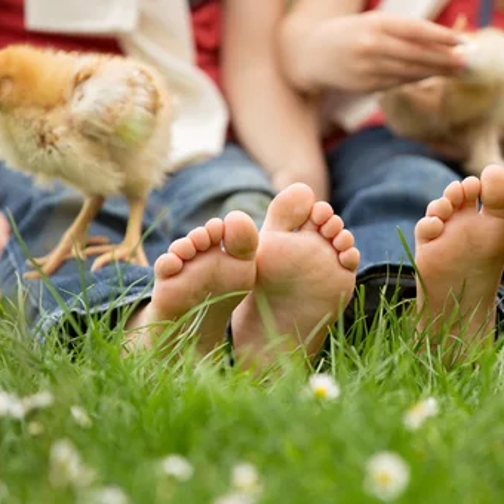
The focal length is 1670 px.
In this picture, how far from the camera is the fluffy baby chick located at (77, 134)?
Depth: 114.3 cm.
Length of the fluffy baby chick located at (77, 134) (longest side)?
Maybe 17.6 cm.
